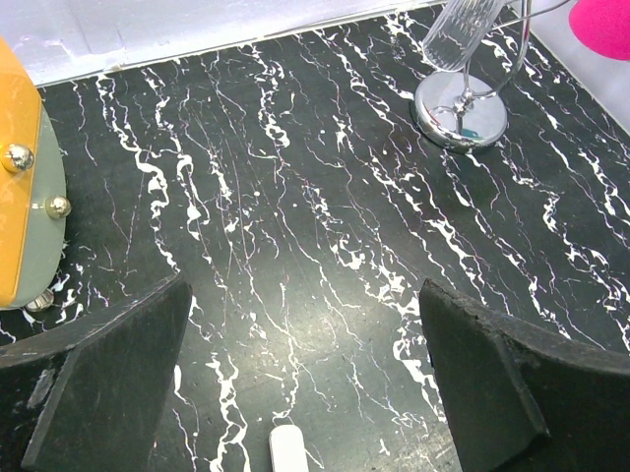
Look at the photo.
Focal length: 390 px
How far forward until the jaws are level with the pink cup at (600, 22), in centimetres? approximately 28.1 centimetres
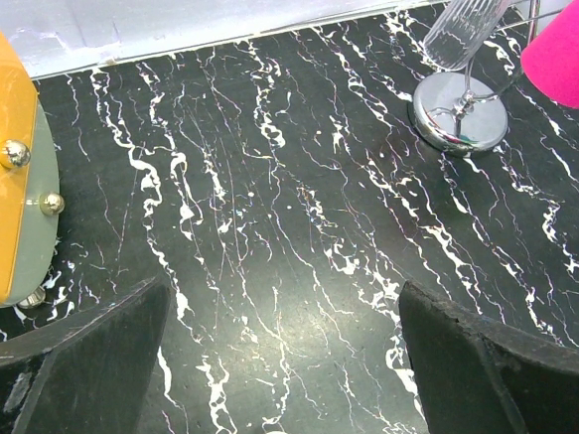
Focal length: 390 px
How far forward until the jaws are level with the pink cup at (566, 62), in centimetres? approximately 25.3 centimetres
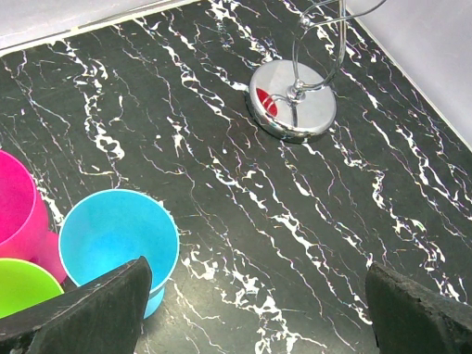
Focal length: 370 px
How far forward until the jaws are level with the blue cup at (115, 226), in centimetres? approximately 11.9 centimetres
